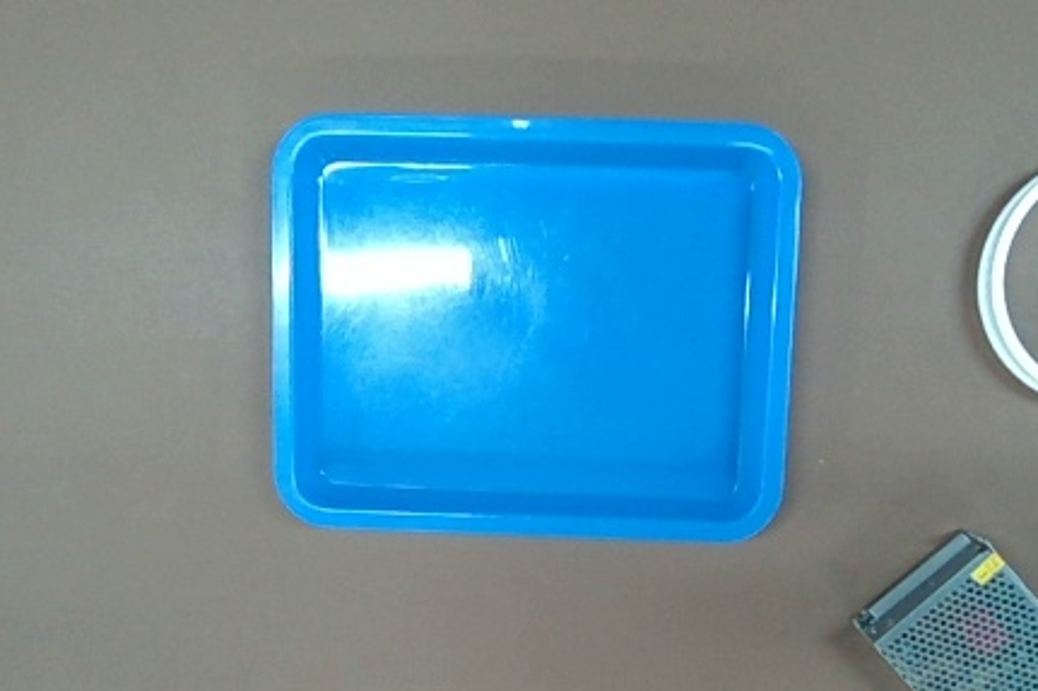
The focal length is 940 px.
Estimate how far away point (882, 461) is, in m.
0.634
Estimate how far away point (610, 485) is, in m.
0.641
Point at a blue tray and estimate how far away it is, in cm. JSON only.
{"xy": [535, 314], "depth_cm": 62.6}
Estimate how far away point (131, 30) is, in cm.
60.6
